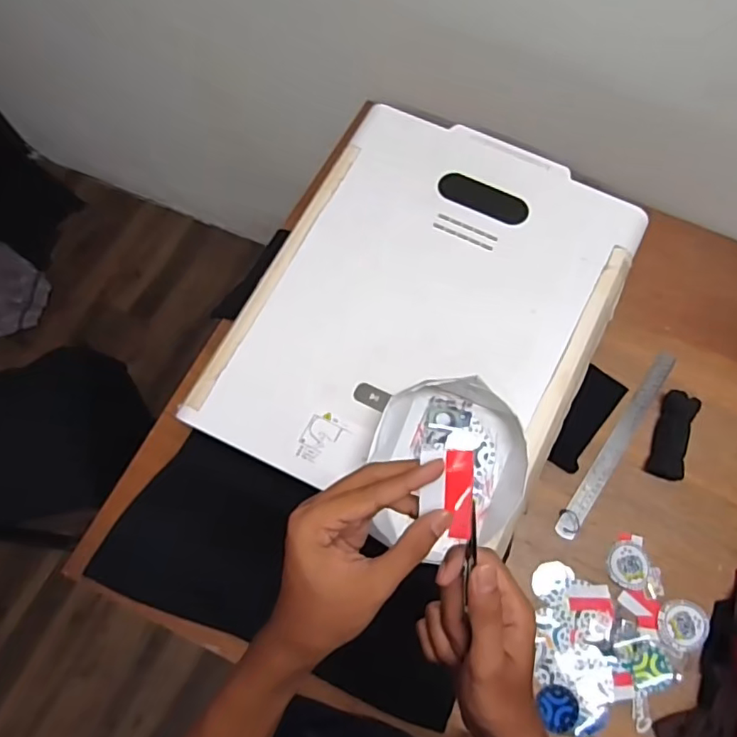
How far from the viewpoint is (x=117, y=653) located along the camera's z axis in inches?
56.48

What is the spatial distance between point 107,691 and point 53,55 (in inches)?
71.82

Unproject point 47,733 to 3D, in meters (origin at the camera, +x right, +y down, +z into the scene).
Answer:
(-0.769, 0.896, 1.358)

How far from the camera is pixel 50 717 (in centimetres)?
136.8

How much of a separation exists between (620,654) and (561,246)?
532 mm

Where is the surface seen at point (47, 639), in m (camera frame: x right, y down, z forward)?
(-0.795, 0.691, 1.427)

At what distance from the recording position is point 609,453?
29.86 inches

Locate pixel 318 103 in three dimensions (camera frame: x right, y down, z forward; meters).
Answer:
(-0.146, -0.860, 1.960)

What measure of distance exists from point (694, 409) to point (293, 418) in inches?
22.07

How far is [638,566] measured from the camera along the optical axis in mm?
694

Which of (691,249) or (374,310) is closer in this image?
(374,310)

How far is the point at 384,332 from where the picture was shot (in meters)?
0.68

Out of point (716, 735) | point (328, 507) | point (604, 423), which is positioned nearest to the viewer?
point (328, 507)

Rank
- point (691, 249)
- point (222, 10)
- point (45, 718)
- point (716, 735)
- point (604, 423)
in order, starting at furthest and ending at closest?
1. point (222, 10)
2. point (45, 718)
3. point (691, 249)
4. point (604, 423)
5. point (716, 735)

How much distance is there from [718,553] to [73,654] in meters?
1.49

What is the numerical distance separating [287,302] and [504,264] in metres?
0.27

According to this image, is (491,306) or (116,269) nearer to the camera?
(491,306)

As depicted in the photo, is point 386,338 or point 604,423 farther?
point 604,423

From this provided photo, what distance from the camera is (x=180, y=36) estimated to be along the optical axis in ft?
6.12

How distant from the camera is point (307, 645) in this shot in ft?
1.10

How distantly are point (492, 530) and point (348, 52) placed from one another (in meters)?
1.81

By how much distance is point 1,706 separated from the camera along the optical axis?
4.465 ft

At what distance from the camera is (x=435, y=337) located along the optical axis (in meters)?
0.67
